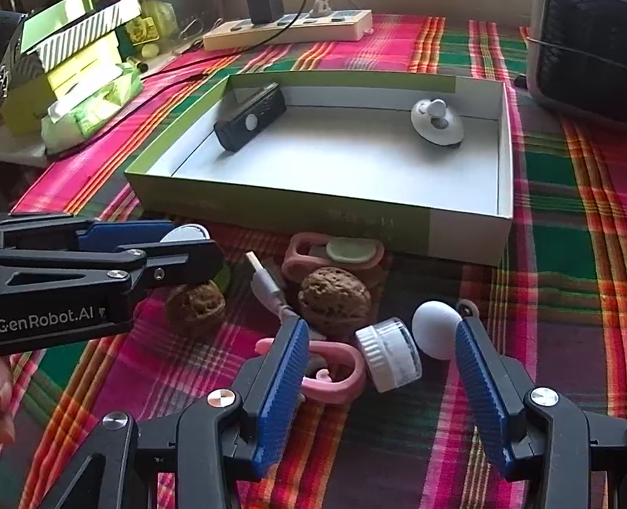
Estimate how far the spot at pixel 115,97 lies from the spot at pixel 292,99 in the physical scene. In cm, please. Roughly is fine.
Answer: 25
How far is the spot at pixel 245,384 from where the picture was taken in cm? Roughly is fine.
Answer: 9
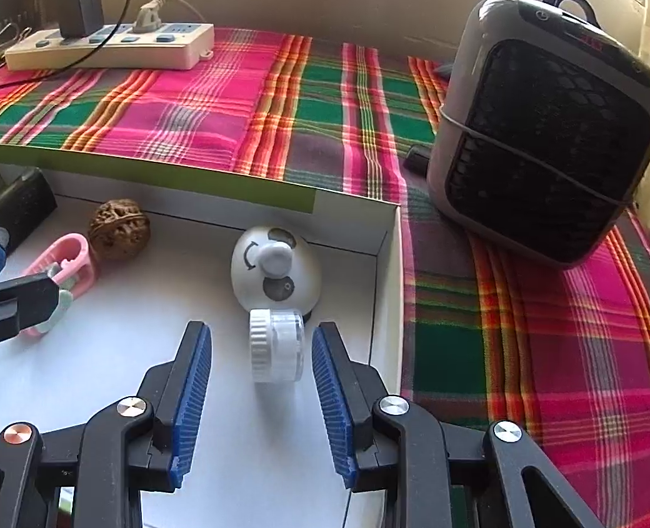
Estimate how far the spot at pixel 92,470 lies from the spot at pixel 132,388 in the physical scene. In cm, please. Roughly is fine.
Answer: 8
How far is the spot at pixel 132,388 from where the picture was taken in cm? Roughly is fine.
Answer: 13
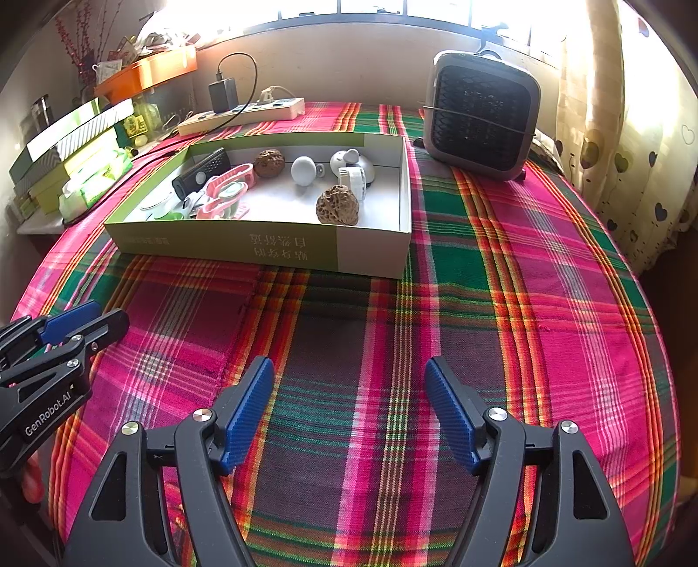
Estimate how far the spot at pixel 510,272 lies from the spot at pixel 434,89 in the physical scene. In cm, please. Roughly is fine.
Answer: 19
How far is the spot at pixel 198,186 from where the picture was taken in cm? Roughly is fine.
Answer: 21
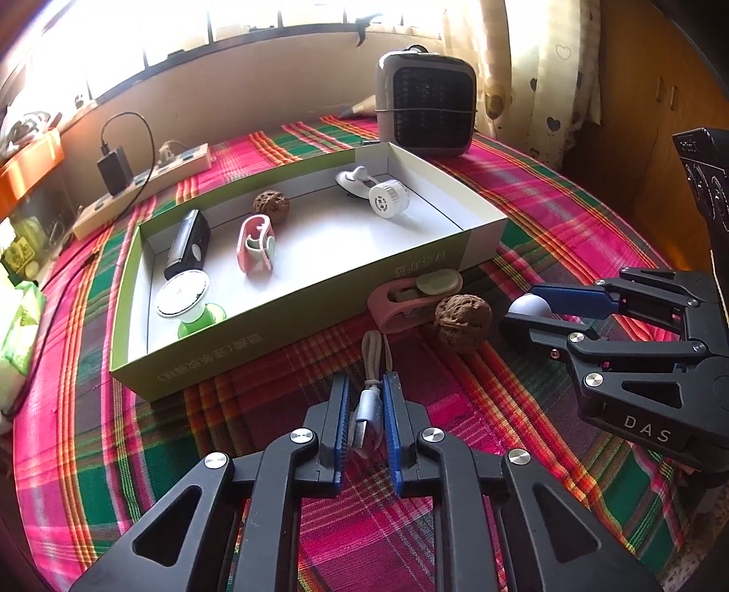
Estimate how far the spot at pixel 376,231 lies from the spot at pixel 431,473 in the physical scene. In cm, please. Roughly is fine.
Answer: 16
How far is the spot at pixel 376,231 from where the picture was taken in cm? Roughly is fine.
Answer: 20
